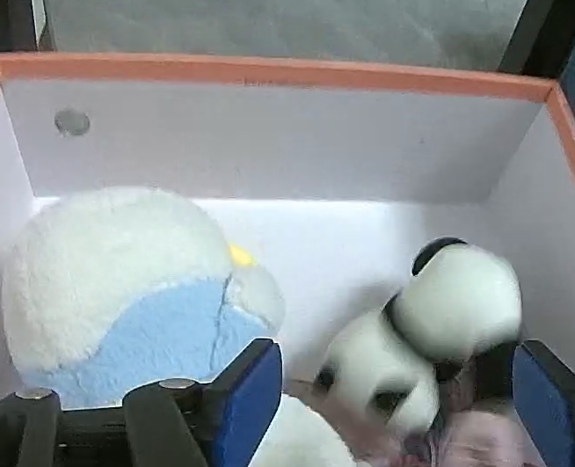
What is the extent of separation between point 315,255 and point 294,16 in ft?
2.746

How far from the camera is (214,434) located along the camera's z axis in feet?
0.332

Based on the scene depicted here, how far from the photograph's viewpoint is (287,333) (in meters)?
0.391

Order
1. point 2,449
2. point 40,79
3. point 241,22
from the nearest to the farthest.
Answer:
point 2,449
point 40,79
point 241,22

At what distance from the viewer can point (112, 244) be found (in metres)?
0.275

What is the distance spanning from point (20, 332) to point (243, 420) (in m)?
0.198

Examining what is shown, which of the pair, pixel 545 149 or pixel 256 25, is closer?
pixel 545 149

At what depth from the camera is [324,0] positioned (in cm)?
118.5

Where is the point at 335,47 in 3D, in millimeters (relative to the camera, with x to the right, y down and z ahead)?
(79, -325, 1127)

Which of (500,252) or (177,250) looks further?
(500,252)

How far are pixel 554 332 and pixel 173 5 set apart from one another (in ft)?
3.190

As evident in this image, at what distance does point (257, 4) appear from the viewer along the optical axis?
3.789 ft

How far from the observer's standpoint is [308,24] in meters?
1.148

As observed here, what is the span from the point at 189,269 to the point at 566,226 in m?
0.203

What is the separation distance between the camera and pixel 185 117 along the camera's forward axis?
36.7 cm

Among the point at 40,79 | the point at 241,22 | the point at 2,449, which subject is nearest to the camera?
the point at 2,449

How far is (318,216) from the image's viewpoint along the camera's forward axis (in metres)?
0.434

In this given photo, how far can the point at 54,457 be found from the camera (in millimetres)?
82

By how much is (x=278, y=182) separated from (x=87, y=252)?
0.174 meters

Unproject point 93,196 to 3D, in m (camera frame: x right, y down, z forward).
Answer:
(-0.088, -0.016, 0.291)

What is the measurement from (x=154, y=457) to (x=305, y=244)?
1.124 feet

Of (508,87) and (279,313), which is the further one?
(508,87)

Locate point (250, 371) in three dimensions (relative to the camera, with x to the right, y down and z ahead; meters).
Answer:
(-0.007, 0.025, 0.119)
